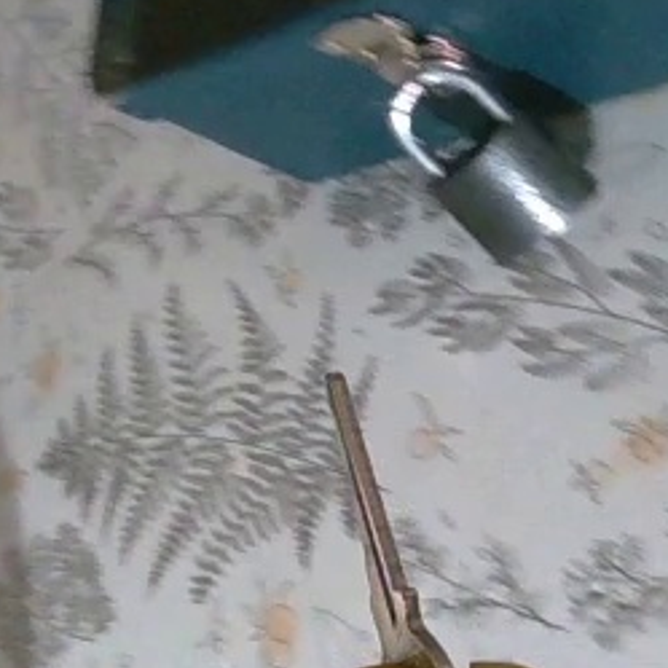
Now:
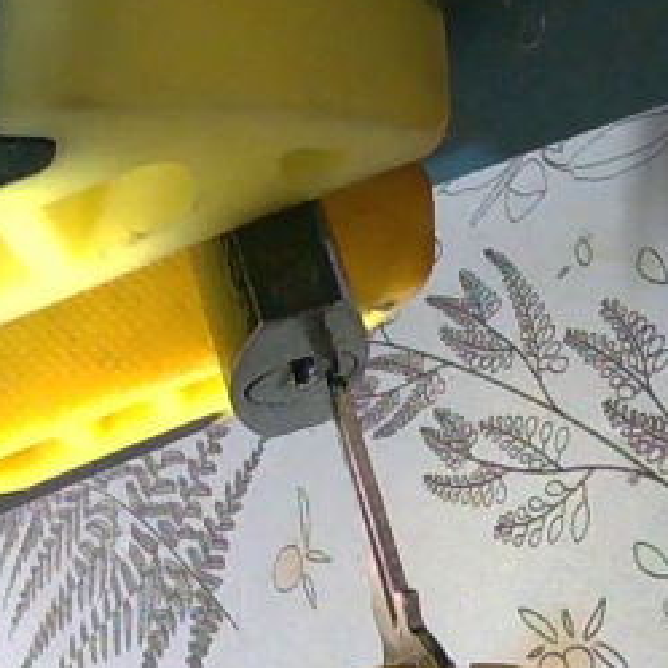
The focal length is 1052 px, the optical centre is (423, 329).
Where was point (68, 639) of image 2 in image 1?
[200, 545]
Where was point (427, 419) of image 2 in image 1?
[515, 334]
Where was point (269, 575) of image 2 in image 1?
[407, 449]
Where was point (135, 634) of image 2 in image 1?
[280, 520]
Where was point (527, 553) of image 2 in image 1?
[609, 395]
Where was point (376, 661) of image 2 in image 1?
[517, 477]
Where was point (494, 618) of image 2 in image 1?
[598, 432]
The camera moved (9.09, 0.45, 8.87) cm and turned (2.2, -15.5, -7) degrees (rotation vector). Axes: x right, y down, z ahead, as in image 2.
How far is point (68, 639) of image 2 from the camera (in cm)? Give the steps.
Match in image 1: (200, 545)
Lens distortion: small
With the camera's turn undone = (200, 545) rotated by (-2.2, 15.5, 7) degrees = (460, 571)
Shift in x = 460 - 68 = 392 px
Pixels from centre = 460 - 423 = 37 px
Depth = (focal length * move right - pixels from centre * move ahead) / shift = (1052 * 9.09 - 37 * 8.87) / 392 = (9562.68 - 328.19) / 392 = 9234.49 / 392 = 23.6 cm
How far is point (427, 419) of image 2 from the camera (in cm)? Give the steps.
Match in image 1: (515, 334)
Lens distortion: small
With the camera's turn undone = (515, 334) rotated by (-2.2, 15.5, 7) degrees = (812, 406)
Shift in x = 812 - 427 = 385 px
Pixels from centre = 812 - 423 = 389 px
Depth = (focal length * move right - pixels from centre * move ahead) / shift = (1052 * 9.09 - 389 * 8.87) / 385 = (9562.68 - 3450.43) / 385 = 6112.25 / 385 = 15.9 cm
